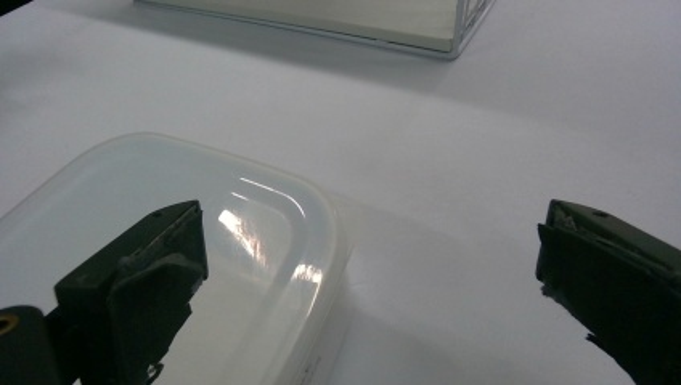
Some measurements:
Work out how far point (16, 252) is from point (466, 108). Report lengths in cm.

29.0

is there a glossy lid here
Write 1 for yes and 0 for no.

1

